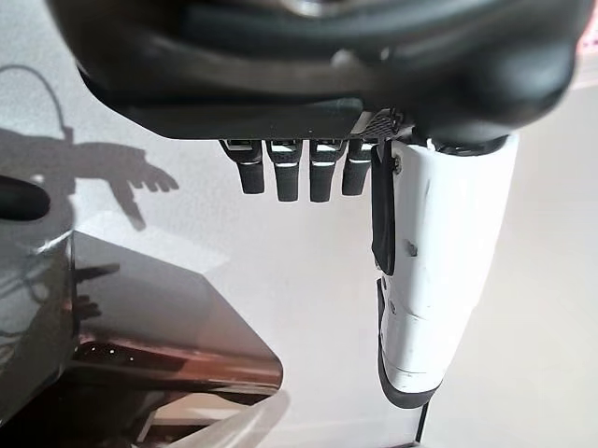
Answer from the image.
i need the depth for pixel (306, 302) approximately 992 mm
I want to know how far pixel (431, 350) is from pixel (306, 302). approximately 931 mm
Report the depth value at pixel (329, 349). approximately 1095 mm
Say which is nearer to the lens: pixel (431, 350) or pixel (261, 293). pixel (431, 350)
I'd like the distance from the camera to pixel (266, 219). approximately 850 mm
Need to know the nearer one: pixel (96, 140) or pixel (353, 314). pixel (96, 140)
